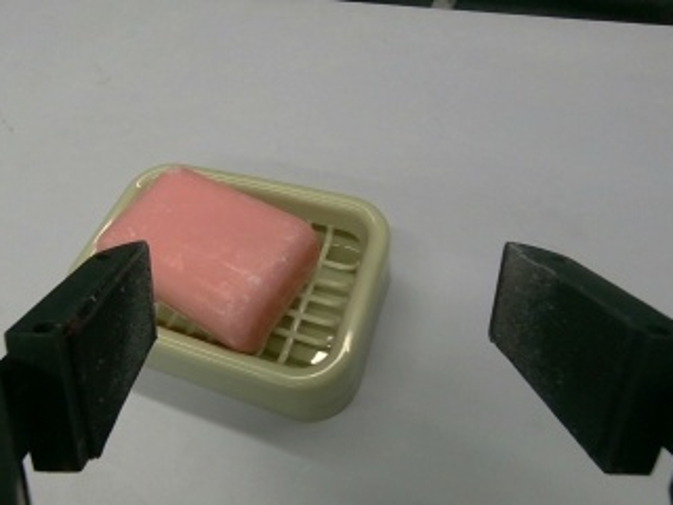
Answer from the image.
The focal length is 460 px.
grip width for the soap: 5 cm.
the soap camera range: 17 cm.
